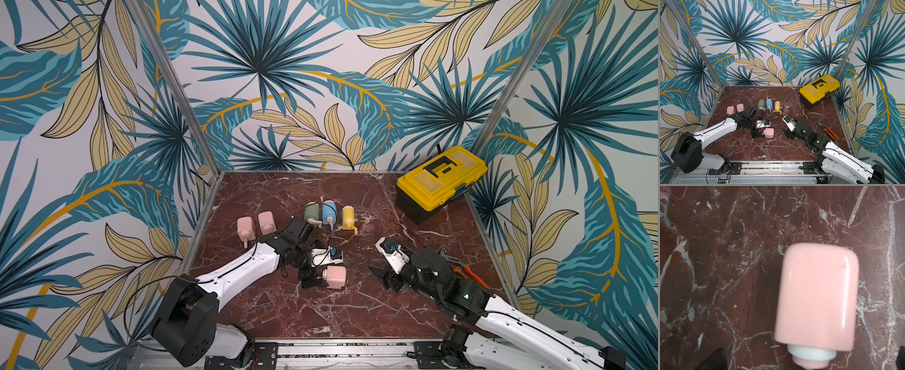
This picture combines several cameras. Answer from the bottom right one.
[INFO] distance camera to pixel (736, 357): 8 in
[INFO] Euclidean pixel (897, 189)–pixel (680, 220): 10 in
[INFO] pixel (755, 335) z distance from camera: 8 in
